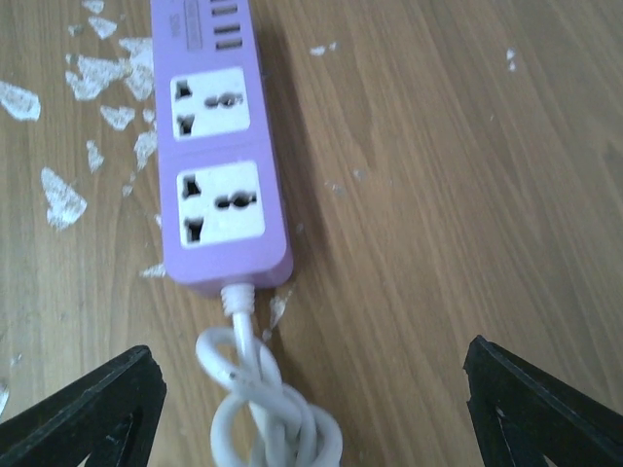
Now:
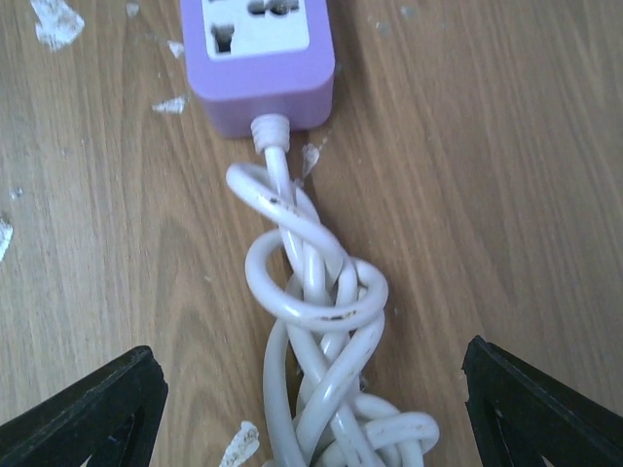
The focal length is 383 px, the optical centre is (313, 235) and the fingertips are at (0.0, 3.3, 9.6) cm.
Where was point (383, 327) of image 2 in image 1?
out of view
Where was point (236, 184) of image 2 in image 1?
[202, 356]
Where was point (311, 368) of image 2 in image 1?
out of view
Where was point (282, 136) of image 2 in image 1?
[247, 302]
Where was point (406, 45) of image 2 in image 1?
[359, 202]
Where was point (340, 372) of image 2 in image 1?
out of view
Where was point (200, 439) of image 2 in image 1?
out of view
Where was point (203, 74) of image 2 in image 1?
[177, 261]
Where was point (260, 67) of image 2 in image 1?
[224, 252]
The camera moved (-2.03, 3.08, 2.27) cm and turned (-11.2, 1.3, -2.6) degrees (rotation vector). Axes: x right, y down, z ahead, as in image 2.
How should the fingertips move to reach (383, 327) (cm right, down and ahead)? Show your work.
In image 1: out of view, so can't triangulate
Depth by eye ≈ 11.8 cm
Right of the camera = (x - centre x) × depth / focal length = (383 - 313) × 11.8 / 383 = 2.2 cm
Down from the camera = (y - centre y) × depth / focal length = (327 - 235) × 11.8 / 383 = 2.8 cm
From the fingertips = (right, down, depth) - fingertips = (2.2, 2.8, 11.8) - (0.0, 3.3, 9.6) = (2.2, -0.5, 2.2) cm
If I closed now, would that point be between the fingertips? no
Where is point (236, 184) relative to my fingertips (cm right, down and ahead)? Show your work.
In image 1: (202, 356)
Lens distortion: small
Without the rotation = (202, 356) rotated by (11.2, -1.3, 2.6) degrees = (194, 273)
Disparity in y = 273 - 184 = 89 px
Pixels from centre = 273 - 235 = 38 px
Depth = (focal length × move down - pixels from centre × move ahead) / disparity = (383 × 3.08 - 38 × 2.27) / 89 = (1179.64 - 86.26) / 89 = 1093.38 / 89 = 12.3 cm
Right of the camera = (x - centre x) × depth / focal length = (236 - 313) × 12.3 / 383 = -2.5 cm
Down from the camera = (y - centre y) × depth / focal length = (184 - 235) × 12.3 / 383 = -1.6 cm
From the fingertips = (right, down, depth) - fingertips = (-2.5, -1.6, 12.3) - (0.0, 3.3, 9.6) = (-2.5, -4.9, 2.7) cm
If I closed now, would that point be between the fingertips? no
